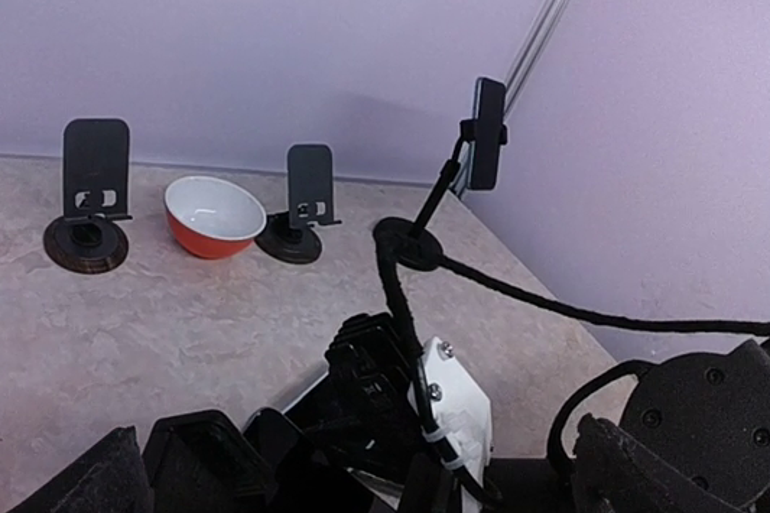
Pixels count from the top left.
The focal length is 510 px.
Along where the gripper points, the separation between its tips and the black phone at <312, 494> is 9 cm.
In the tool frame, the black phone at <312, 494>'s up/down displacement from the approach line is 16 cm down.
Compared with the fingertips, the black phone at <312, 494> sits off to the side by 2 cm left.
